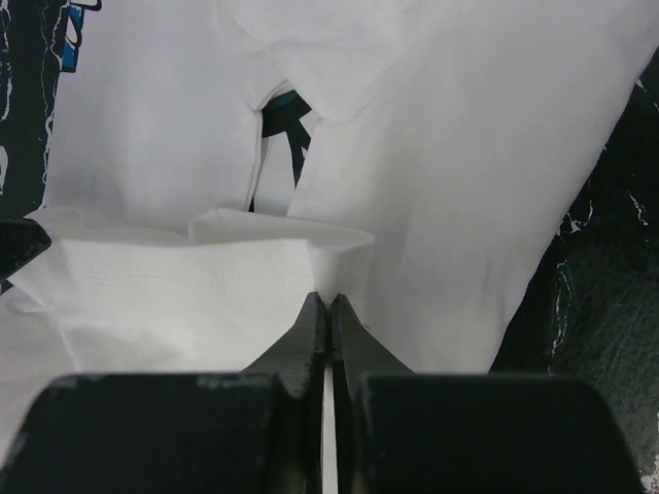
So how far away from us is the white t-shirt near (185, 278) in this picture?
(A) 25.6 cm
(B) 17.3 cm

B

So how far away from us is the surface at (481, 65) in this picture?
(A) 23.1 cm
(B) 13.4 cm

B

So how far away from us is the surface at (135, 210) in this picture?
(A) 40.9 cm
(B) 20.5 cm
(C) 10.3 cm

B

